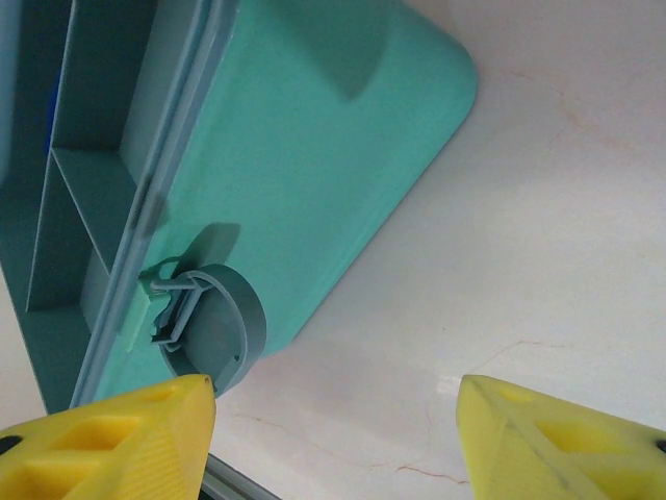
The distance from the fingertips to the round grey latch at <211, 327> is 56 mm.
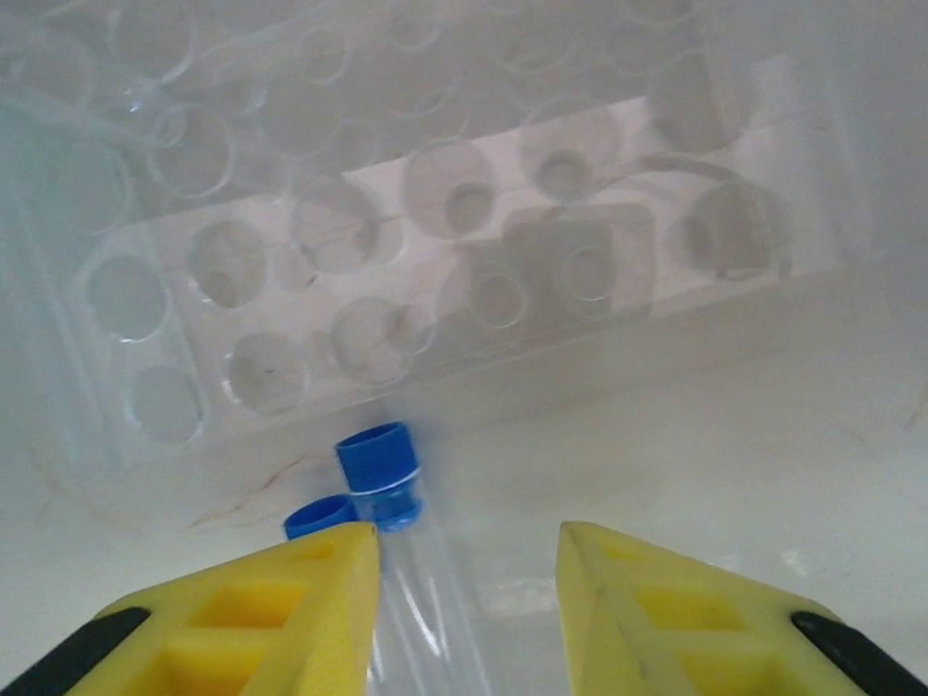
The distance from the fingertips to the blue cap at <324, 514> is 43 mm.
